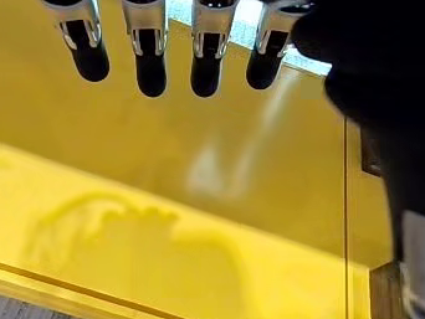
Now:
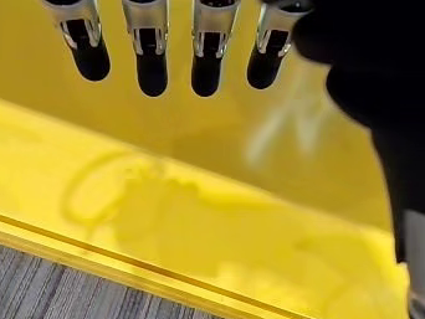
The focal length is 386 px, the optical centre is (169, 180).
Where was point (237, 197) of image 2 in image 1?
[156, 211]
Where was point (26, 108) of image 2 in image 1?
out of view
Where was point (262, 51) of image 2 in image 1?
on the gripper
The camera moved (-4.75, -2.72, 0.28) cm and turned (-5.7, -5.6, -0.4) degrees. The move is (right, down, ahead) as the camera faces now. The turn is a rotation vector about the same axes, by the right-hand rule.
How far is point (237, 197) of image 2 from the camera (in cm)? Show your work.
Match in image 1: (156, 211)
Lens distortion: small
Corrected for the turn = (156, 211) rotated by (5.7, 5.6, 0.4) degrees = (194, 173)
Disparity in x = 194 - 237 = -43 px
Pixels from centre = 194 - 169 = 25 px
Depth = (focal length * move right - pixels from centre * move ahead) / disparity = (386 * (-4.75) - 25 * 0.28) / (-43) = (-1833.5 - 7) / (-43) = -1840.5 / (-43) = 42.8 cm
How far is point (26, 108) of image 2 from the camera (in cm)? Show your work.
Match in image 1: out of view, so can't triangulate
Depth ≈ 43.4 cm
